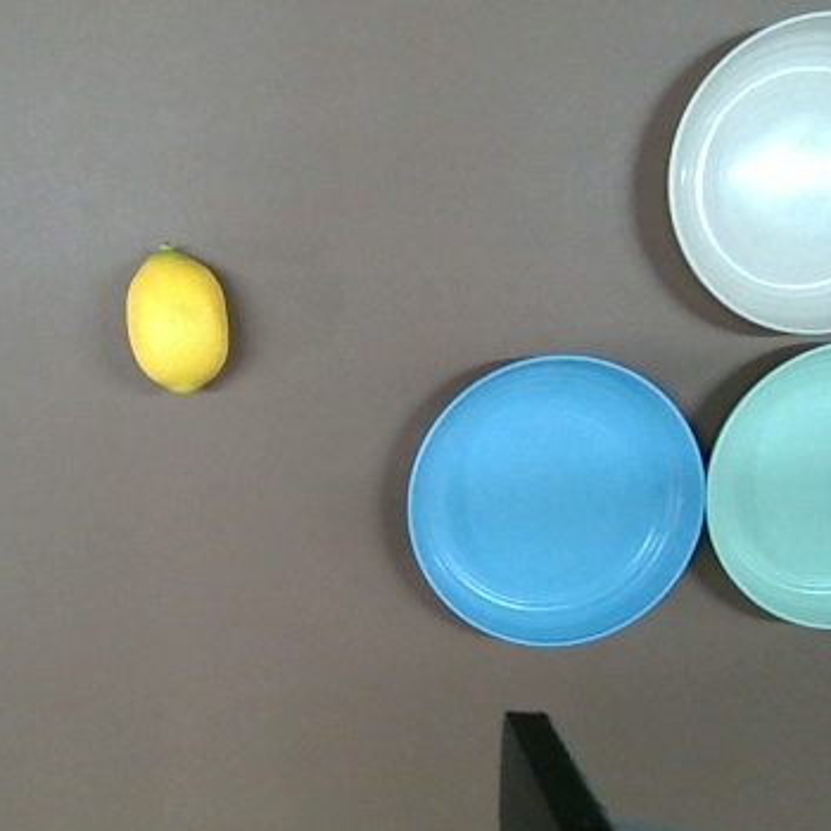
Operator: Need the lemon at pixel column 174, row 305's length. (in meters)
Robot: Roughly 0.087m at its longest.
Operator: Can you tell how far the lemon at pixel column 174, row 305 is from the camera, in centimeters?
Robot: 55.0cm or so.
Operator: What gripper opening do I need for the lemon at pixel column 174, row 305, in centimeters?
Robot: Something like 6.0cm.
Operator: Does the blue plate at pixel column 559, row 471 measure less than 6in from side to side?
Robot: No.
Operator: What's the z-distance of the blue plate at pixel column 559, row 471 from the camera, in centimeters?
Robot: Maybe 62.3cm.
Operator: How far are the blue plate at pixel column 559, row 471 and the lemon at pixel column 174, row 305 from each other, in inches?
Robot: roughly 11.1in
